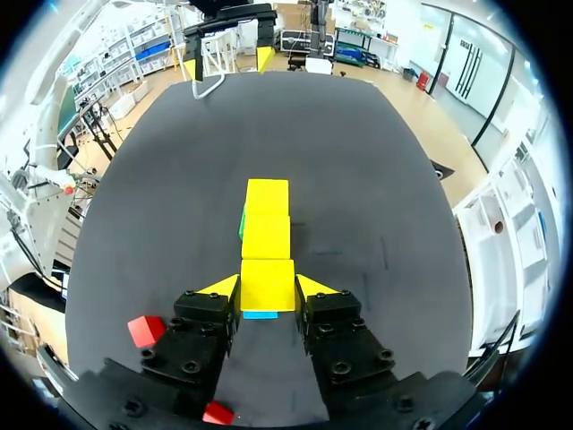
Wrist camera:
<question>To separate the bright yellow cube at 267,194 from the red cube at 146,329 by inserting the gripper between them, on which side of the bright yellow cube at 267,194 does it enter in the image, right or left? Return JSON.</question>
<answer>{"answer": "left"}</answer>
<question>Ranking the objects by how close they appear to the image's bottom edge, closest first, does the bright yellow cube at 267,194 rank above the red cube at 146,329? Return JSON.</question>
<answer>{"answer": "no"}</answer>
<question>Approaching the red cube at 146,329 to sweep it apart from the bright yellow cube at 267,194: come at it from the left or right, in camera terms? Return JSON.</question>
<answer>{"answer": "right"}</answer>
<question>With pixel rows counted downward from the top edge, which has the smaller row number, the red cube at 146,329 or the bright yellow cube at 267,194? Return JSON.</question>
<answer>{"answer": "the bright yellow cube"}</answer>
